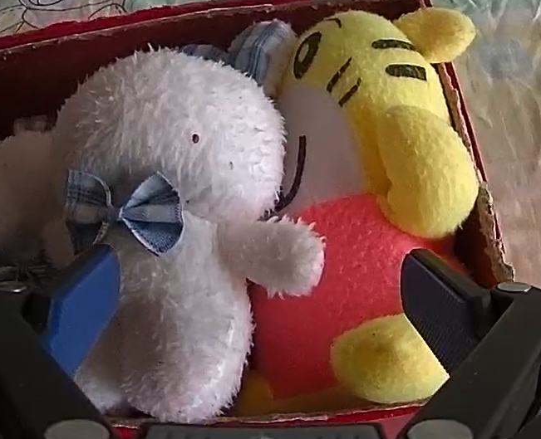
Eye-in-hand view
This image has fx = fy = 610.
Q1. I'd like the distance from the camera to the spot at (274, 35). (Unit: m)
A1. 0.251 metres

Q2. If I'm looking through this camera, how far away is the spot at (12, 165), in m?
A2. 0.225 metres

Q3. Does the camera see the spot at (497, 126) from a shorter distance than the spot at (205, 20)? True or false?
A3. false

Q4. what's the real distance the spot at (285, 101) to the spot at (274, 35)
(Unit: m)
A4. 0.031 metres

Q5. From the camera, how far is the spot at (346, 3), in m?
A5. 0.276 metres

Q6. Work out which of the spot at (223, 224) and the spot at (285, 101) is closer to the camera.
A6. the spot at (223, 224)

Q7. How long would a straight line from the spot at (497, 126) to the spot at (346, 3) be, in m?
A7. 0.159 metres

